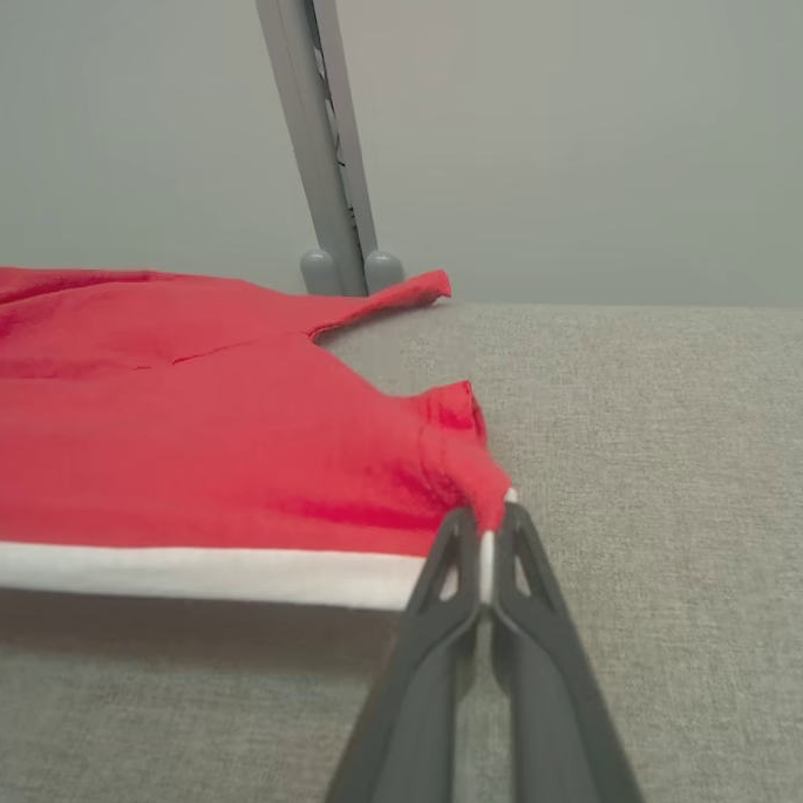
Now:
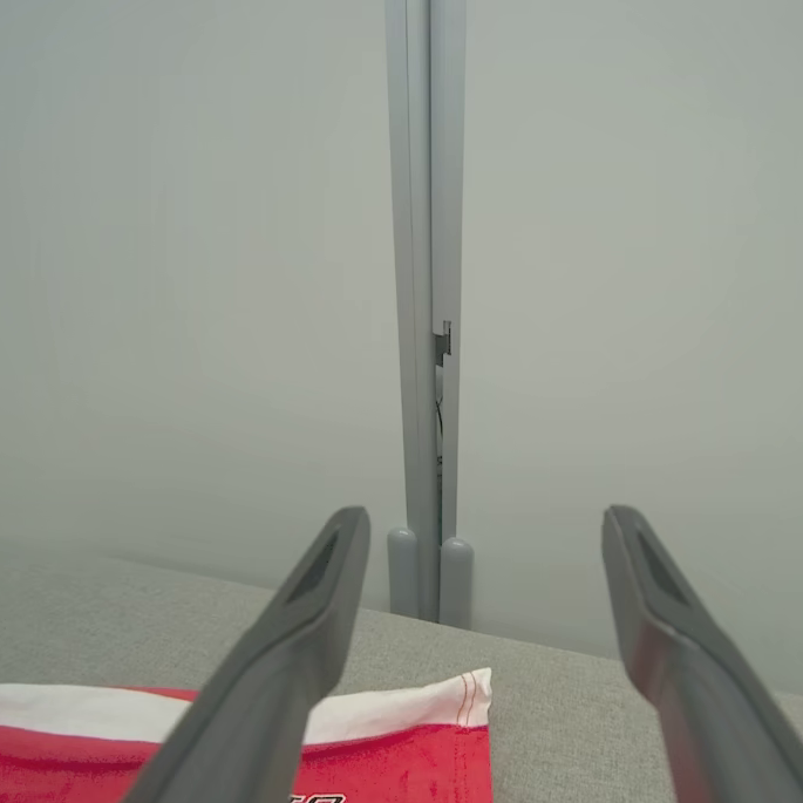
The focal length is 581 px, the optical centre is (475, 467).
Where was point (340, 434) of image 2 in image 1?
[212, 129]
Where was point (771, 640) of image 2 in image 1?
[731, 309]
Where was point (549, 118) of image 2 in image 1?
out of view
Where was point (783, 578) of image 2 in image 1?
[745, 231]
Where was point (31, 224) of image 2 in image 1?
out of view
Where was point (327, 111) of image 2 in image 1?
out of view
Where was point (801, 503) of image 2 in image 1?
[767, 128]
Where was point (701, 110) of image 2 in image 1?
out of view
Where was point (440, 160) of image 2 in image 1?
out of view
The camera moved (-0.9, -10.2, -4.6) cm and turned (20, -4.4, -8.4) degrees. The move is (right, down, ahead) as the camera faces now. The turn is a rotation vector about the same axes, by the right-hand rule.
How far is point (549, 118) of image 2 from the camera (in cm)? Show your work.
Same point in image 1: out of view, so can't triangulate
Depth by eye ≈ 48.4 cm
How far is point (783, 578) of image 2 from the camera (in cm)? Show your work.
Same point in image 1: (745, 231)
Lens distortion: small
With the camera's turn undone = (745, 231) rotated by (-20, 4.4, 8.4) degrees = (799, 483)
Disparity in y = 483 - 578 = -95 px
Pixels from centre = 483 - 467 = 16 px
Depth = (focal length × move down - pixels from centre × move ahead) / disparity = (581 × (-10.2) - 16 × (-4.6)) / (-95) = (-5926.2 - (-73.6)) / (-95) = -5852.6 / (-95) = 61.6 cm
